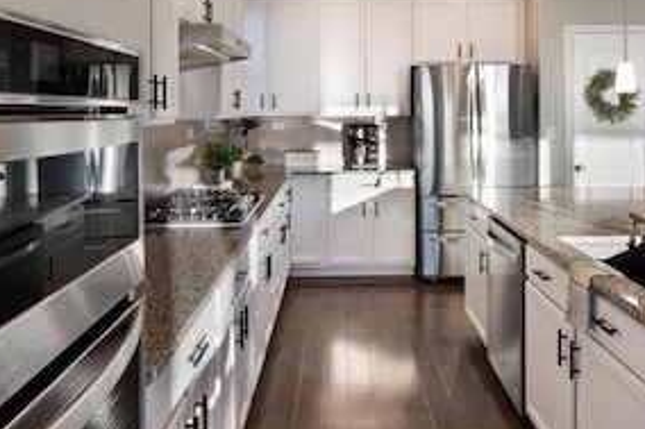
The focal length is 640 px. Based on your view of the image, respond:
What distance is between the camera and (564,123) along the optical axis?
5.13m

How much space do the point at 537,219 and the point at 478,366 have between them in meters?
0.99

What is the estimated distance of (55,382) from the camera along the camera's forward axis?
0.78m

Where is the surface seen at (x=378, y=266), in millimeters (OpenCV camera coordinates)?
(470, 400, 5370)

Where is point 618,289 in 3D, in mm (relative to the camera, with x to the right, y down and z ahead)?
(824, 200, 1785)

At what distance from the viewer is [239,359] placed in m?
2.51

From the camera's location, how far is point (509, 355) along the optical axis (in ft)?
9.71

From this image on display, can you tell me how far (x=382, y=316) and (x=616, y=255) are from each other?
6.99ft

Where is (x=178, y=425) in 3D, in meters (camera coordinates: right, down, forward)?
(-0.31, 0.46, 1.53)

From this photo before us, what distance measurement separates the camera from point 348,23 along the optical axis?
528cm

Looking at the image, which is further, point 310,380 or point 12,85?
point 310,380

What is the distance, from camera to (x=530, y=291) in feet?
8.52

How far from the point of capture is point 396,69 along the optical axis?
17.5 feet

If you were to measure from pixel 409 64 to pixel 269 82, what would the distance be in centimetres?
120

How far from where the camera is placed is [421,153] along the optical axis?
5162mm

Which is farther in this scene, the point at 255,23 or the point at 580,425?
the point at 255,23

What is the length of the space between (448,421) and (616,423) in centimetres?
117

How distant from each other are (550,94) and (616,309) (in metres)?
3.63

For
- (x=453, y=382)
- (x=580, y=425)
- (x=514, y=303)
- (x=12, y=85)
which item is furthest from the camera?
(x=453, y=382)

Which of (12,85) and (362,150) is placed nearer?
(12,85)

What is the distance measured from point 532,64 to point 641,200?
6.63 ft

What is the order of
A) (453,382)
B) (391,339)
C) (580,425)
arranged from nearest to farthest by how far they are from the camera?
(580,425) < (453,382) < (391,339)

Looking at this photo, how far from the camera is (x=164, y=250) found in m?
2.38
